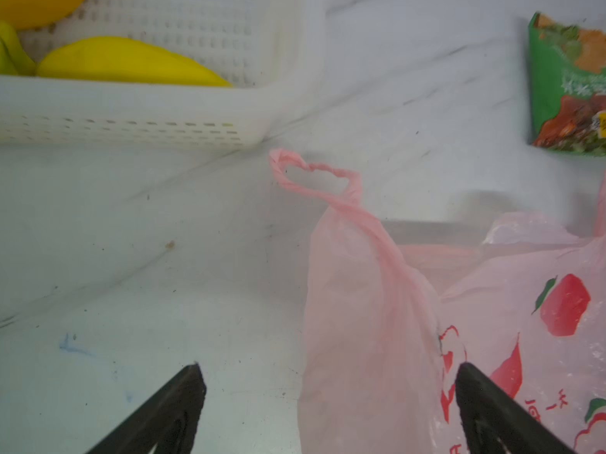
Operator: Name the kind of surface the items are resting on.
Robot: A white, marble-look surface with grey veins.
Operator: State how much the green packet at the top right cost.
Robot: Can't tell from the photo.
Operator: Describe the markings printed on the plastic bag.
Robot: The bag has red shapes with touches of green printed on it.
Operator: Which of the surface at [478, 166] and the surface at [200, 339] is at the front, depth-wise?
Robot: the surface at [200, 339]
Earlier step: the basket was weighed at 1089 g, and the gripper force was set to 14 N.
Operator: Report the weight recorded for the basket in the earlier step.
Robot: The basket was recorded at 1089 g.
